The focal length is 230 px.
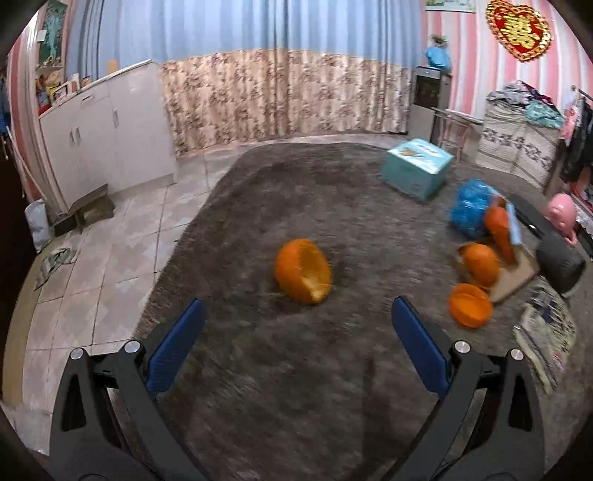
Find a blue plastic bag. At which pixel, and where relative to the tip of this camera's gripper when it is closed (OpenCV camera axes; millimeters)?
(470, 212), offset (188, -60, 64)

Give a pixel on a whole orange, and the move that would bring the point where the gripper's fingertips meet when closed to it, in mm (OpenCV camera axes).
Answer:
(480,263), offset (161, -10, 21)

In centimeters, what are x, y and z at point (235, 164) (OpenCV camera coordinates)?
(-9.7, -11.4, 34.6)

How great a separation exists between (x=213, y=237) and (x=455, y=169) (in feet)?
1.388

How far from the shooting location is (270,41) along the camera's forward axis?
1.527m

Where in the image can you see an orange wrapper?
(500,228)

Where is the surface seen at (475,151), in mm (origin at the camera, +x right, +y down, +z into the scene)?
(1943, -909, 1790)

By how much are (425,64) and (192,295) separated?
3230 mm

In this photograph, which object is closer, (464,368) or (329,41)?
(464,368)

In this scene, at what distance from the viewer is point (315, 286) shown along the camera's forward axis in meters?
0.154

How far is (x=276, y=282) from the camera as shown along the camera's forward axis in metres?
0.170

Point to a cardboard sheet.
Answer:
(517, 276)

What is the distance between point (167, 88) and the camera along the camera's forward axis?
4.778ft

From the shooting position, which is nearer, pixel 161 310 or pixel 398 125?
pixel 161 310

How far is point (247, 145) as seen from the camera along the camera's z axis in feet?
6.808

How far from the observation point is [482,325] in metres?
0.131

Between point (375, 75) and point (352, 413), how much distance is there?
9.441 feet

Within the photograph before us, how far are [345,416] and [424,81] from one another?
3.063m

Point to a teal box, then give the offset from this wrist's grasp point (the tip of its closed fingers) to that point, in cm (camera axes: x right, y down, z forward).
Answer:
[418, 168], offset (15.5, -11.9, 12.2)

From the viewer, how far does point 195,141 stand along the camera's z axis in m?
1.899

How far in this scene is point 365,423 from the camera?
9.2 centimetres

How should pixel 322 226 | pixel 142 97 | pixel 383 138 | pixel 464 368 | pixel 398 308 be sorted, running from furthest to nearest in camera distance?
1. pixel 383 138
2. pixel 142 97
3. pixel 322 226
4. pixel 398 308
5. pixel 464 368
